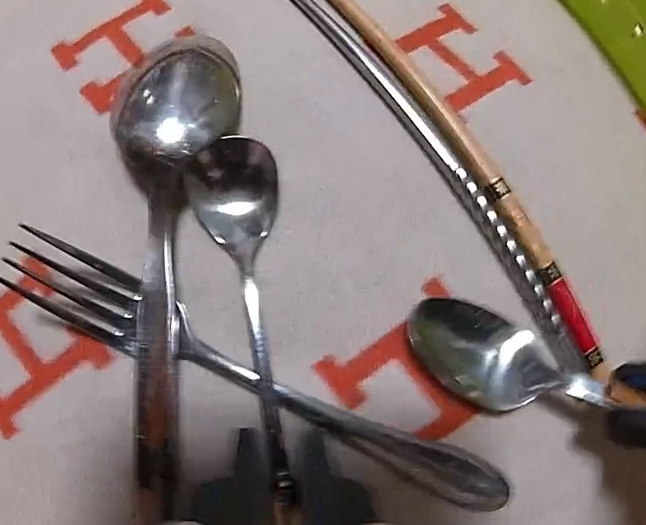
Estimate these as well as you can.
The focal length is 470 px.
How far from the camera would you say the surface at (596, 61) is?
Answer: 16.4 cm.
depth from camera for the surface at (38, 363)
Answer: 11.7 cm.
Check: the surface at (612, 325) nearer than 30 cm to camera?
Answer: Yes.
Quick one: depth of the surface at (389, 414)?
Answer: 12.4 cm.
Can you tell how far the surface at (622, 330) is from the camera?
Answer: 13.8 cm.
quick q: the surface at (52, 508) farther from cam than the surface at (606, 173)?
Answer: No.
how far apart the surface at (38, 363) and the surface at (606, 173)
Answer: 20.4 cm.
